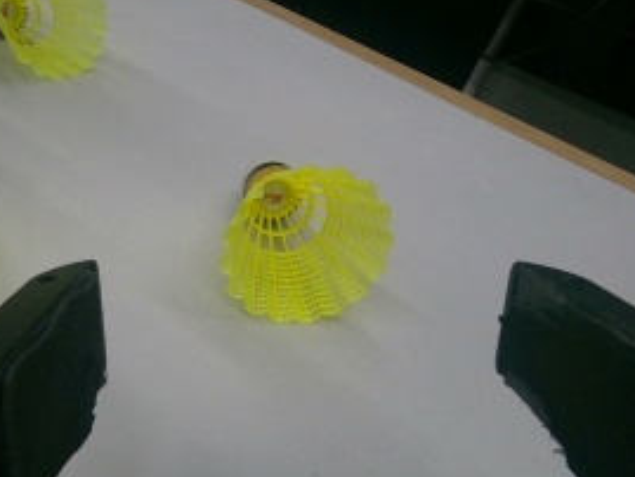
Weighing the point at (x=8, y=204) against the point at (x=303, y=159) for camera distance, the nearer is the point at (x=8, y=204).
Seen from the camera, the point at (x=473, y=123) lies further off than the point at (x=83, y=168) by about 18.5 cm.
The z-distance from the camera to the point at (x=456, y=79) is 169.7 cm.
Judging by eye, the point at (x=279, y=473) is 15.1 cm from the camera.
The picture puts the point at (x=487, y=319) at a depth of 23.8 cm.
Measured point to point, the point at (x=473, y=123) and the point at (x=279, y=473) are 33.1 cm apart.
